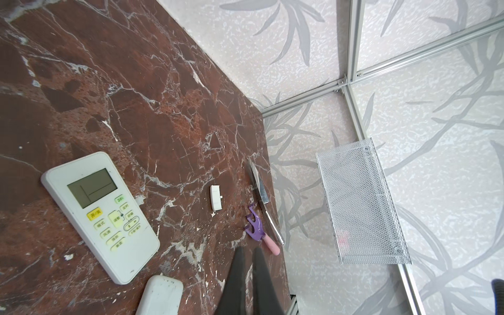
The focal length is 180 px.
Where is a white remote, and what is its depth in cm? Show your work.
Location: (84, 184)
Edges: (69, 162), (144, 265)
Size in pixels = sqrt((144 - 69)^2 + (265 - 162)^2) = 127 px
Actual size: about 13.0 cm
Distance from the camera = focal length * actual size / size in pixels = 180 * 13.0 / 127 = 18.4 cm
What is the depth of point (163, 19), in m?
0.36
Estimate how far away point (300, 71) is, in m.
0.66
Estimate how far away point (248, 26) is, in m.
0.48
